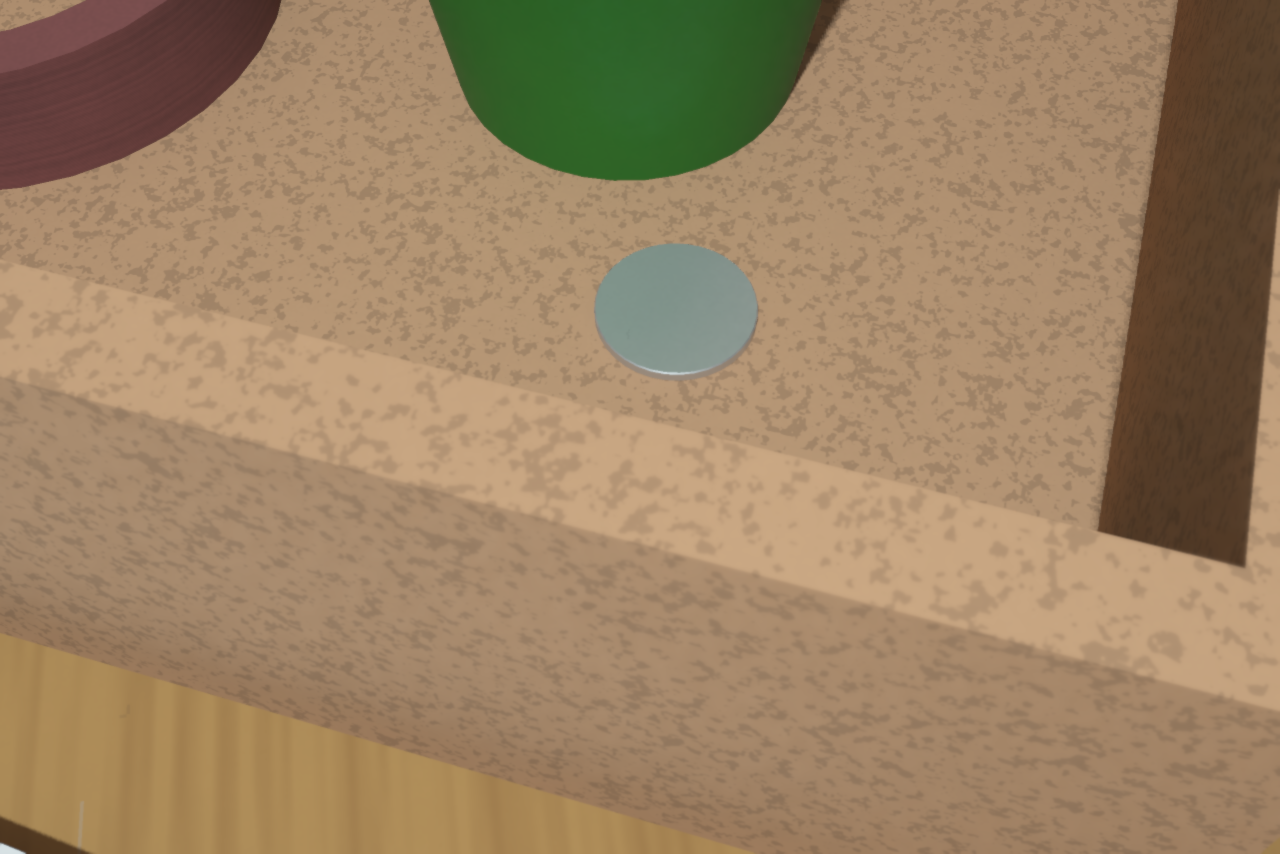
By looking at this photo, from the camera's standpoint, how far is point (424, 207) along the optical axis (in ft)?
0.798

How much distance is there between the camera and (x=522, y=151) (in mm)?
248

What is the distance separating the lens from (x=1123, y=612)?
0.410ft

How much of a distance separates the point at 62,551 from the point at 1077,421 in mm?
140

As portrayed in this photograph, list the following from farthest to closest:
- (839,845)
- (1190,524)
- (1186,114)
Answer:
(1186,114) → (839,845) → (1190,524)

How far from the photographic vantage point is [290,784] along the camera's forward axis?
0.638 feet

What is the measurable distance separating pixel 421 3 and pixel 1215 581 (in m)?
0.189

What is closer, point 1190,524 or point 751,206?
point 1190,524

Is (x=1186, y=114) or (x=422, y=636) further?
(x=1186, y=114)

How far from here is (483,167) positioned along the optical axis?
9.75 inches

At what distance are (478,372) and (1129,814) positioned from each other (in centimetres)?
11.7

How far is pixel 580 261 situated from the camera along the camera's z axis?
237mm

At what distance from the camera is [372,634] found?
0.542ft

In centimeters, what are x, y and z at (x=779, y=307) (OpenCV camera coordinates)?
(2.2, -1.8, 23.2)

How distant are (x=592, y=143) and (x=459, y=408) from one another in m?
0.110

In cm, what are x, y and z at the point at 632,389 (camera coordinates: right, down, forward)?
(-0.1, -0.6, 22.4)

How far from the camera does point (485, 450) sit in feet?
0.439
